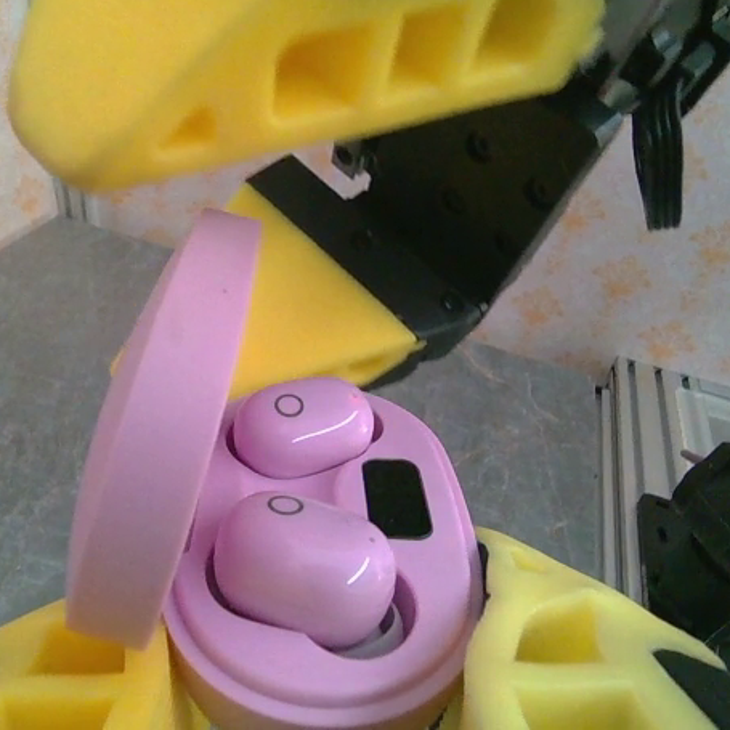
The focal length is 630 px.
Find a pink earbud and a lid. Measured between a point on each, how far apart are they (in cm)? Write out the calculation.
Pink earbud: pixel (304, 565), depth ≈ 6.8 cm
Lid: pixel (161, 416), depth ≈ 5.1 cm
Difference in the image plane ≈ 2.1 cm
Depth difference = 6.8 - 5.1 = 1.7 cm
Total distance = sqrt(difference in the image plane^2 + depth difference^2) = sqrt(2.1^2 + 1.7^2) = 2.7 cm
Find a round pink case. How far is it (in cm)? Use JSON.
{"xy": [164, 474], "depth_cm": 5.0}
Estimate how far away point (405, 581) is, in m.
0.07
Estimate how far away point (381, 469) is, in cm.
9.0
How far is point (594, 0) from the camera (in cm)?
7.0
